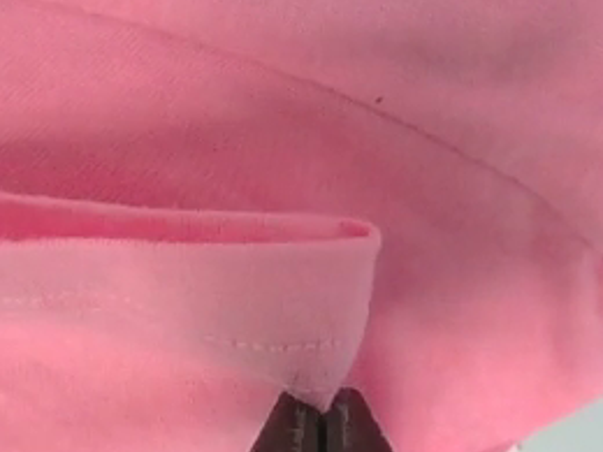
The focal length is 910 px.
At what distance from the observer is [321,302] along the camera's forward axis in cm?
15.7

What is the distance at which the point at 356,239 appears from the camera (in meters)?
0.156

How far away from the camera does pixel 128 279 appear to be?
0.156 m

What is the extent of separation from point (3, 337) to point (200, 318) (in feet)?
0.118

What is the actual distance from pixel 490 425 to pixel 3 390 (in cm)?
9.3

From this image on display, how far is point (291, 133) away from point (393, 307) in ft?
0.119

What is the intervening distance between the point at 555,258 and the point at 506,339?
1.7 centimetres

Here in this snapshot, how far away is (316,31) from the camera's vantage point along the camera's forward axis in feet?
0.474

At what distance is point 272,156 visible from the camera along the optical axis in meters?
0.154

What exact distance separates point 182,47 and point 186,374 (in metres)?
0.057

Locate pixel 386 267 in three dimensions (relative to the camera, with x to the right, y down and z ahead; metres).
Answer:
(0.015, 0.008, 0.161)

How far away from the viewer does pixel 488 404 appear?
172 millimetres

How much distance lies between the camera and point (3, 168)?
0.154 m

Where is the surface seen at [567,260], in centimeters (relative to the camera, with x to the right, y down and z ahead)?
(4.7, 0.6, 16.1)

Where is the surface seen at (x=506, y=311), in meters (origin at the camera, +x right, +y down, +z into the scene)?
(0.037, 0.016, 0.164)

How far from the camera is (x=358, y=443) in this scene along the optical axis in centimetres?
11.4

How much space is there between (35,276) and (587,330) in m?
0.099

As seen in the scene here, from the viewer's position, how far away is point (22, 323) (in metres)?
0.160
